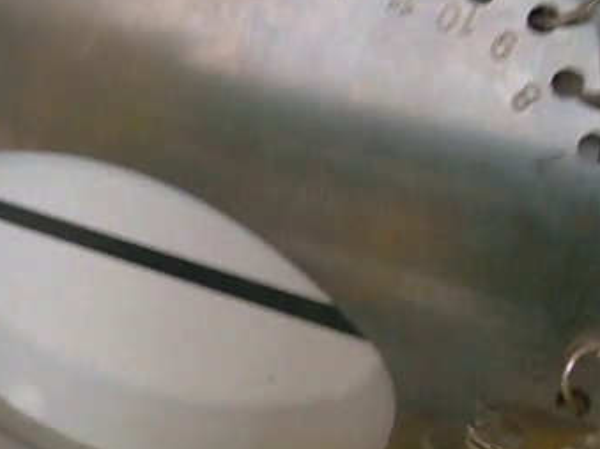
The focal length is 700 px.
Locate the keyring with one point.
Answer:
[229, 121]

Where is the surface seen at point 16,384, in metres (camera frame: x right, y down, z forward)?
(-0.053, 0.030, 0.126)

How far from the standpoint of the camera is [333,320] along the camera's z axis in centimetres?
10.8

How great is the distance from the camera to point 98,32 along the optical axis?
12.6 centimetres

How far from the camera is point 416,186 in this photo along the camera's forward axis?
10.5cm

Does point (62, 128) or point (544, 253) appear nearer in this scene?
point (544, 253)

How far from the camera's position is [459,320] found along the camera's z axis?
100 mm

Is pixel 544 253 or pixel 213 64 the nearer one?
pixel 544 253

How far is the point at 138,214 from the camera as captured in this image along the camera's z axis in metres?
0.121

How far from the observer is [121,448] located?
118 millimetres

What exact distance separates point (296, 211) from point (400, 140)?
1.9 centimetres

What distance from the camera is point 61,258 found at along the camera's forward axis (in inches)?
4.94

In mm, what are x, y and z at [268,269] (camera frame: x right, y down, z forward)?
(-5, 7, 112)

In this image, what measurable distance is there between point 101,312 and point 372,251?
0.164 feet

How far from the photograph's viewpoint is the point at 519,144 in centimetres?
10.1

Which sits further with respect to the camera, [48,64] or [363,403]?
[48,64]

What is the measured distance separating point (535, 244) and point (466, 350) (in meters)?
0.018
